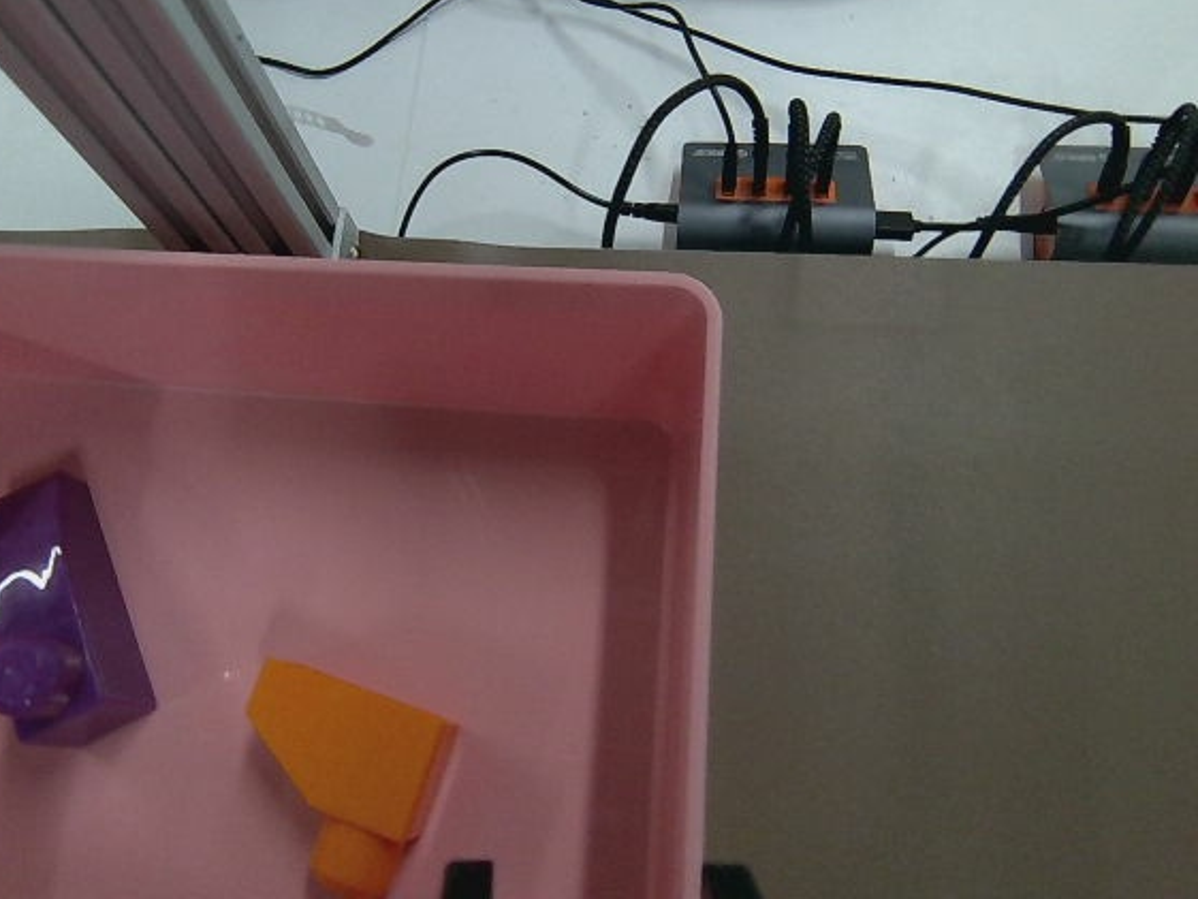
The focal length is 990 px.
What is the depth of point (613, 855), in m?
0.318
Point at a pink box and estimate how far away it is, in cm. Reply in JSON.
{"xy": [417, 481], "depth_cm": 37.3}
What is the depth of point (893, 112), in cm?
53.0
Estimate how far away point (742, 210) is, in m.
0.483
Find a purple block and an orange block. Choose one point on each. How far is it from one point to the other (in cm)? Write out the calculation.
Purple block: at (67, 673), depth ≈ 31.4 cm
Orange block: at (366, 754), depth ≈ 30.9 cm
Offset across the image ≈ 9.9 cm
Depth offset = 31.4 − 30.9 = 0.5 cm
Distance = √(offset across the image² + depth offset²) = √(9.9² + 0.5²) = 9.9 cm
